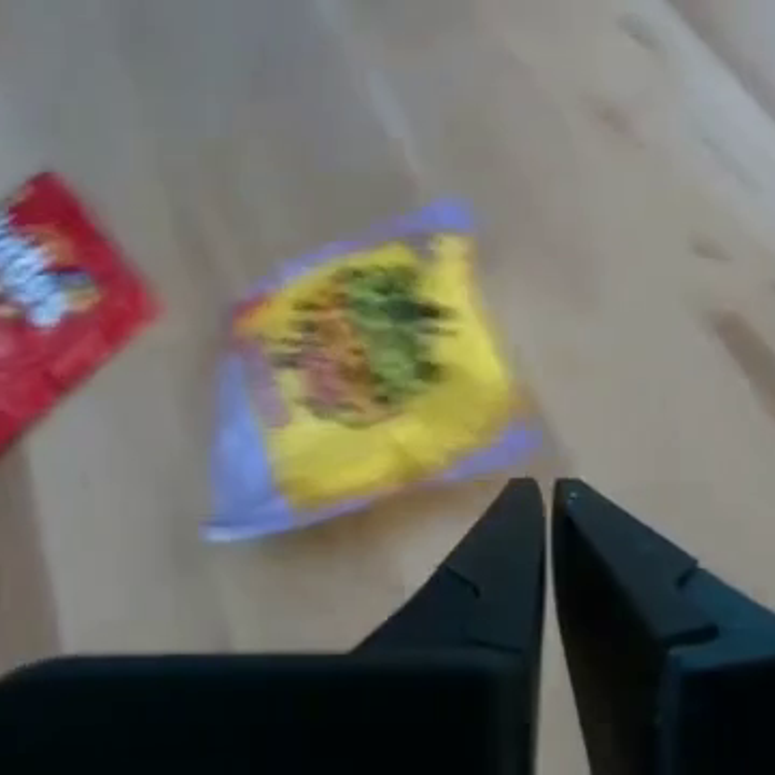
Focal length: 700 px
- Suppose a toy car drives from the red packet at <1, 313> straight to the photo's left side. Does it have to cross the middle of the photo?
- No
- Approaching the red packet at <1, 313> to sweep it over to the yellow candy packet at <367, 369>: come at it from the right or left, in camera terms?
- Left
